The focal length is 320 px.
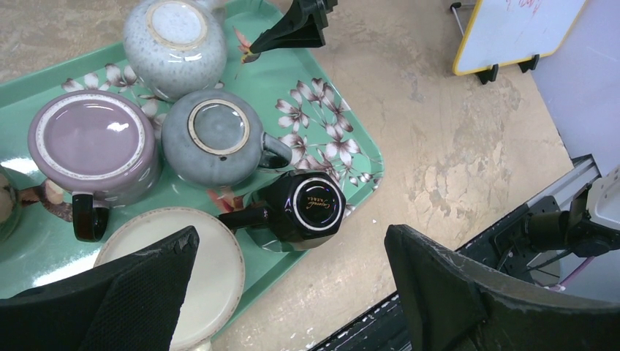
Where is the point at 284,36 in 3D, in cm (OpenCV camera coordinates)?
(-3.0, -14.4, 31.8)

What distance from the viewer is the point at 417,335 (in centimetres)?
12.2

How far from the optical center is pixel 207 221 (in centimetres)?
23.8

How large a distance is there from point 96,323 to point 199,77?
0.265 meters

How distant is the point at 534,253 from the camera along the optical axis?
532 millimetres

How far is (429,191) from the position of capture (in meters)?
0.487

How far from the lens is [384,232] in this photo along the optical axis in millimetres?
438

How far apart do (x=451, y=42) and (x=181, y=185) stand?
1.778ft

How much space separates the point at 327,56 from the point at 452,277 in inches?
16.82

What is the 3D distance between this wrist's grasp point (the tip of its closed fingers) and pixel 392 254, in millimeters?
47

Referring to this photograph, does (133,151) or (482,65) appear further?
(482,65)

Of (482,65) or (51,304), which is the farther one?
(482,65)

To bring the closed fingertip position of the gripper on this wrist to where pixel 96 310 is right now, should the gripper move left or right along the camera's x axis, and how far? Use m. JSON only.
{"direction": "left", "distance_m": 0.048}

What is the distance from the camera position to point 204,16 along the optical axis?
29.9cm

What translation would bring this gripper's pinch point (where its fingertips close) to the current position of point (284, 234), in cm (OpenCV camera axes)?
(-1.9, 2.5, 13.2)

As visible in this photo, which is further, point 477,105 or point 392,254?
point 477,105

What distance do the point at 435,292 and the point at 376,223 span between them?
0.336 metres

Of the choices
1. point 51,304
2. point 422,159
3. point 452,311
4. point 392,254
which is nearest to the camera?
point 51,304

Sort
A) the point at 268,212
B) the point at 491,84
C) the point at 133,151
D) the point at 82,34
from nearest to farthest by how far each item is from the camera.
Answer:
the point at 133,151 → the point at 268,212 → the point at 82,34 → the point at 491,84

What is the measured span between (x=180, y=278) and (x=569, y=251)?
1.823 feet

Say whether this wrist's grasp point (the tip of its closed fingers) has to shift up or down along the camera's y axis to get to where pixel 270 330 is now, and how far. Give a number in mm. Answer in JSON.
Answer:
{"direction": "down", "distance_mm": 145}

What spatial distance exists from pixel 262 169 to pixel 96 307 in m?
0.301

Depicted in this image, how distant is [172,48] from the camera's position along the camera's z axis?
0.280 meters

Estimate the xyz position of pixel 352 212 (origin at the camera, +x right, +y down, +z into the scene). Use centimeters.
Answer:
(5.1, 4.6, 42.4)

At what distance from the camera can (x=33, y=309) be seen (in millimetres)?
62

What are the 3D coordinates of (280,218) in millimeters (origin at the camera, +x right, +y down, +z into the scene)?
(-30, 35, 276)

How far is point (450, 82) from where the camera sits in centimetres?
56.2
